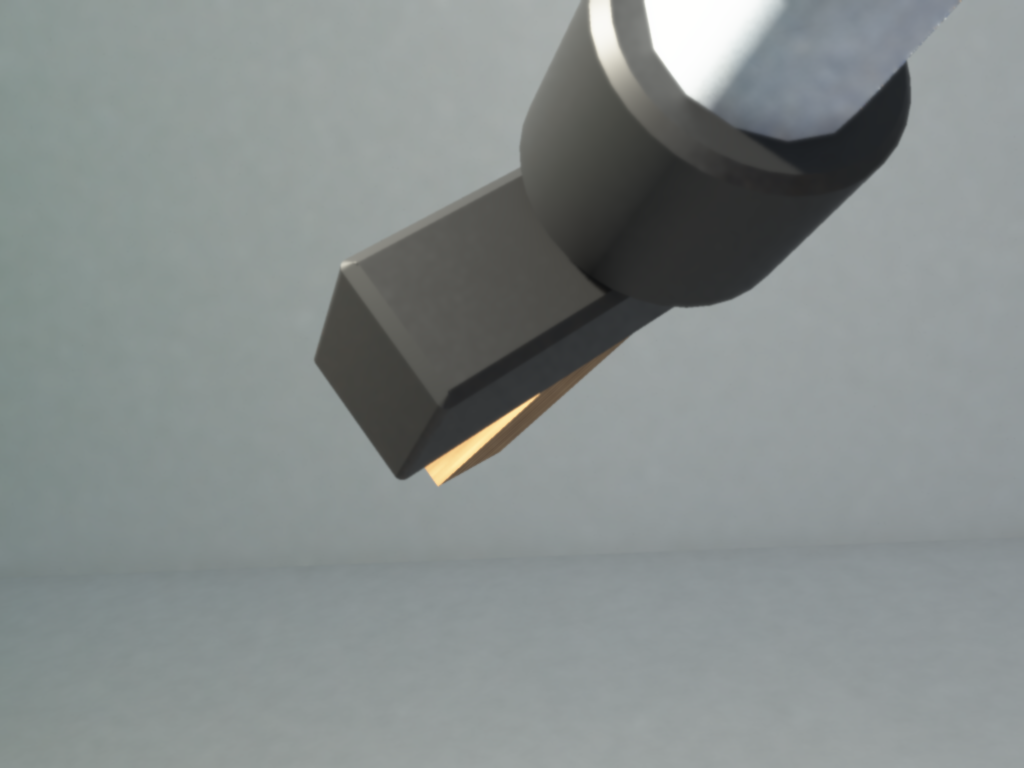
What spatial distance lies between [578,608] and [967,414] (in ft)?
3.60

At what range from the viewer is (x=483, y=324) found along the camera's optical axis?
0.25m

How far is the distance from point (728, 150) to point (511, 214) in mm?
64

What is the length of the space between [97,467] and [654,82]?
3.38m

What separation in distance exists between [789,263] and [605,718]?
1.22m

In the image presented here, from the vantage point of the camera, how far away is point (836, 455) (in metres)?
2.99

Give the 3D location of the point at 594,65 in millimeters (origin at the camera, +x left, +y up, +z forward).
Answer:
(-16, 61, 220)

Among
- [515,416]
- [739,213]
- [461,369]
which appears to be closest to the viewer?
[739,213]

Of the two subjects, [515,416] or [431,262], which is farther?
[515,416]

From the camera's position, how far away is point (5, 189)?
3.15 m

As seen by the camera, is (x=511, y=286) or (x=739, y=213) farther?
(x=511, y=286)

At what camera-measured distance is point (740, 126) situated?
0.22m

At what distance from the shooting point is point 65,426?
3.33 metres

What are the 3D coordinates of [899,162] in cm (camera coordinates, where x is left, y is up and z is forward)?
(-93.2, 53.3, 276.7)

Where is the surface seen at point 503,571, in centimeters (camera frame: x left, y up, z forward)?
(2.3, -51.0, 312.9)

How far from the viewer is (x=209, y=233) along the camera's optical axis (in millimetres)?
3096

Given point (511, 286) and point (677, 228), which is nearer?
point (677, 228)

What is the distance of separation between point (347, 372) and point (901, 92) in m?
0.14

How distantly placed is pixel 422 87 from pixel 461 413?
275.5 centimetres

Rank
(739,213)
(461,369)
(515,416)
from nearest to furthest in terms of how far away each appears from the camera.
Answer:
(739,213) < (461,369) < (515,416)

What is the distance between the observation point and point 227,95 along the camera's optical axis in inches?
117.52

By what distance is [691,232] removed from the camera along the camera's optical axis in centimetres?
23.2

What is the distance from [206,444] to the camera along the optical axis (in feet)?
10.73
